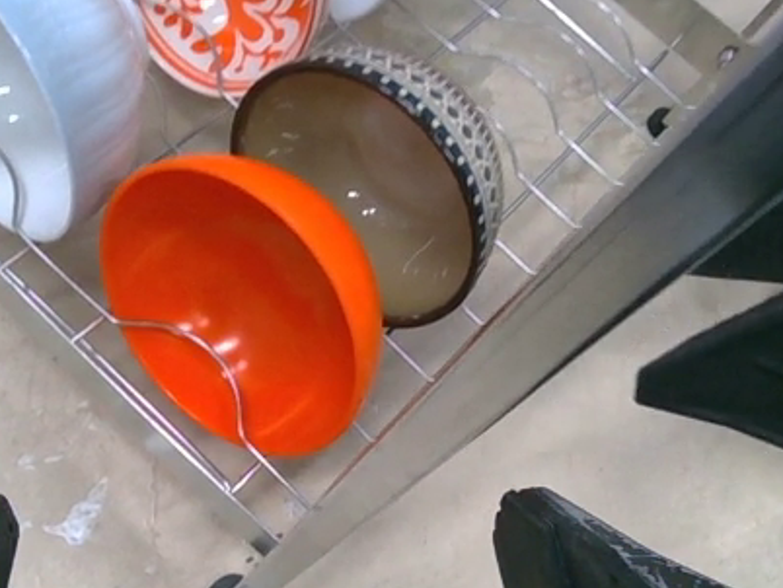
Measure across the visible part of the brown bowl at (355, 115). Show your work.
Actual span ~ 9.6 cm
Edge pixels: (297, 63), (480, 270)
Apparent span = sqrt((480 - 297)**2 + (270 - 63)**2) = 276 px
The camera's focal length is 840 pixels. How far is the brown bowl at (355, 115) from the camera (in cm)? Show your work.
Depth = focal length * actual span / apparent span = 840 * 9.6 / 276 = 29.2 cm
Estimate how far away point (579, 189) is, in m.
0.469
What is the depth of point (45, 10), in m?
0.252
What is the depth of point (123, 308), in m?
0.312
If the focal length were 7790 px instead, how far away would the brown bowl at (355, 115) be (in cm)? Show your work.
Depth = focal length * actual span / apparent span = 7790 * 9.6 / 276 = 271.0 cm
